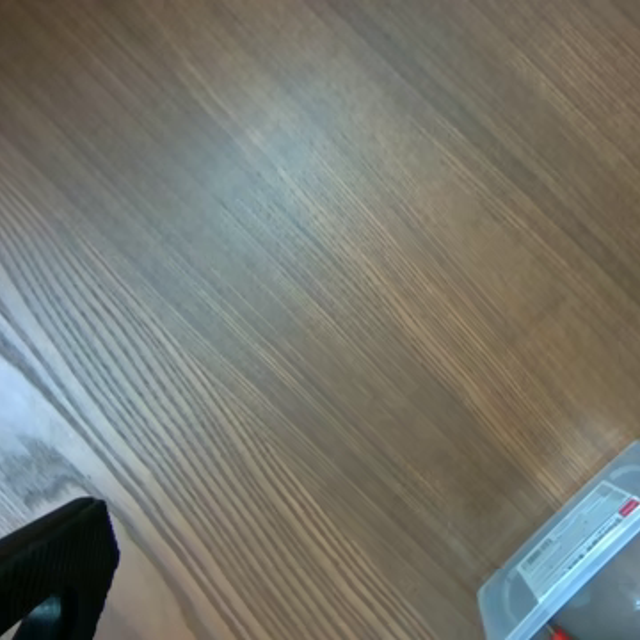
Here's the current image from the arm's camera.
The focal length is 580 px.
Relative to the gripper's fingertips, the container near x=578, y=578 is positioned 9.7 cm right, 18.0 cm down and 13.9 cm forward.
